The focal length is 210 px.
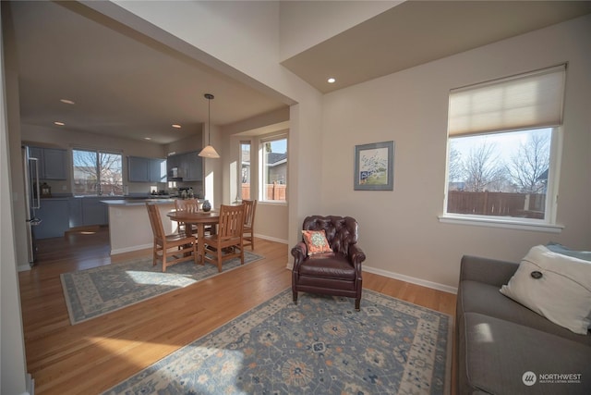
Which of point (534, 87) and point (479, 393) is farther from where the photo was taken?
point (534, 87)

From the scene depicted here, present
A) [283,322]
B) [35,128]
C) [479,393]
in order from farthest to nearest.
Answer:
1. [35,128]
2. [283,322]
3. [479,393]

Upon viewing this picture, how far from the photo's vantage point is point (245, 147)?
5.38 m

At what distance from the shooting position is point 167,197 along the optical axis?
6500 mm

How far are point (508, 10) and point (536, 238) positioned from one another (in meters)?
2.15

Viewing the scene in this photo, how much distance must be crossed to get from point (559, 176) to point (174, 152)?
862 centimetres

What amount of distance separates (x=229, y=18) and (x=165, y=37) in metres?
0.76

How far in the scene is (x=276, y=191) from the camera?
507 cm

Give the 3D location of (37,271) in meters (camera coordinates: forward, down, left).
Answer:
(3.00, 1.06, 3.69)

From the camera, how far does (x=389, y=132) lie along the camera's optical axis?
290 centimetres

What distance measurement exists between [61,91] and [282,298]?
4.82m

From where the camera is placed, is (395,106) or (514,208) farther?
(395,106)

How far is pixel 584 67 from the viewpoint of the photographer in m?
1.91

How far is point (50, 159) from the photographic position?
17.7 ft

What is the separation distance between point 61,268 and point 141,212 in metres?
1.36

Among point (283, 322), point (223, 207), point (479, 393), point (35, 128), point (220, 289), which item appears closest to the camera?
point (479, 393)

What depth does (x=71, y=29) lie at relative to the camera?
6.89 ft

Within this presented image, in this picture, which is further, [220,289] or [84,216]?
[84,216]

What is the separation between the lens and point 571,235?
1987 mm

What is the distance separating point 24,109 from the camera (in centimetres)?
421

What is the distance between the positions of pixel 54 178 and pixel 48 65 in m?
4.39

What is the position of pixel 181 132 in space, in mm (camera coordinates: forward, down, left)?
(6121, -1883, 3323)

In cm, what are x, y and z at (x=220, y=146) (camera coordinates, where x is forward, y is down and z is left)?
(550, -133, 197)
